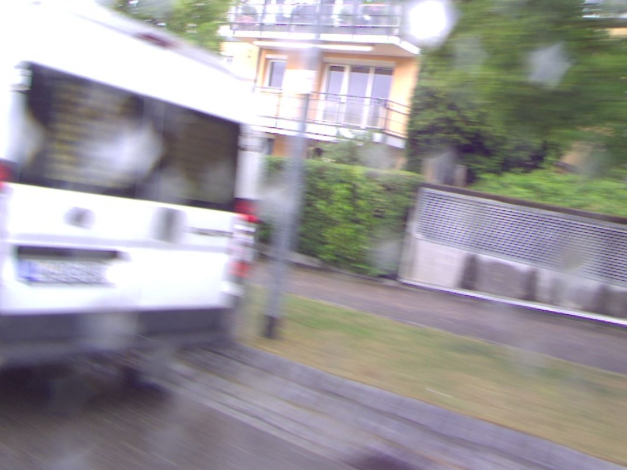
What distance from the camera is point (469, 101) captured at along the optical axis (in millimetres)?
5396

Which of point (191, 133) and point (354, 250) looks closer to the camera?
point (191, 133)

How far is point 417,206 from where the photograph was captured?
36.8 ft

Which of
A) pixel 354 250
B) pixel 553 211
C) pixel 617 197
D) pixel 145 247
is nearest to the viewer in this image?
pixel 145 247

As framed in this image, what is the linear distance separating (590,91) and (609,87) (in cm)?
77

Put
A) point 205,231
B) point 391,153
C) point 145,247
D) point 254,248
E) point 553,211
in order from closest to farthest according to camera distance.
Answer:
point 145,247 → point 205,231 → point 254,248 → point 553,211 → point 391,153

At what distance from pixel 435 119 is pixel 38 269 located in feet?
29.9

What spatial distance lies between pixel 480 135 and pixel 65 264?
30.2ft

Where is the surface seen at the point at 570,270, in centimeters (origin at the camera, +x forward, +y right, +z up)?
(932, 404, -56)

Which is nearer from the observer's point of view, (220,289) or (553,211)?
(220,289)

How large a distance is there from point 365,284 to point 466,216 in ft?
7.22

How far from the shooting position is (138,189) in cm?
425

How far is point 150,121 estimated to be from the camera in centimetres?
426

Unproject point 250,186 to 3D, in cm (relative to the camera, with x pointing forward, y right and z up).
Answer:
(498, -48, 36)

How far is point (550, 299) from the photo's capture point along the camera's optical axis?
9.57 m

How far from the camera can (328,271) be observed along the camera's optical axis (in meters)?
12.7

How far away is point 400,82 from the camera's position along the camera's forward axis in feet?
64.5

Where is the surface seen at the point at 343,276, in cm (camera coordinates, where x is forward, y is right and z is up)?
(1221, 61, -78)

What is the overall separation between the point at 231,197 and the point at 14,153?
4.98 feet

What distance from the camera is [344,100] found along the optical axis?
838 inches

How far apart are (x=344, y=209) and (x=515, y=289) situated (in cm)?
352

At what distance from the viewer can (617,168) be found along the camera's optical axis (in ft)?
15.0

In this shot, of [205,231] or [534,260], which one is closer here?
[205,231]
